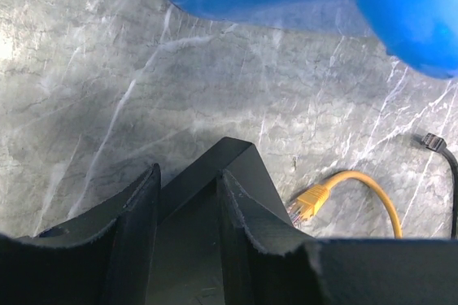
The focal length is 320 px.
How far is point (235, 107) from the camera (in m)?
0.183
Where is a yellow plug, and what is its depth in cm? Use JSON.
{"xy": [308, 203], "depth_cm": 20.4}
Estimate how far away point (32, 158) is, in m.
0.133
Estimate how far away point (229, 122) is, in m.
0.182
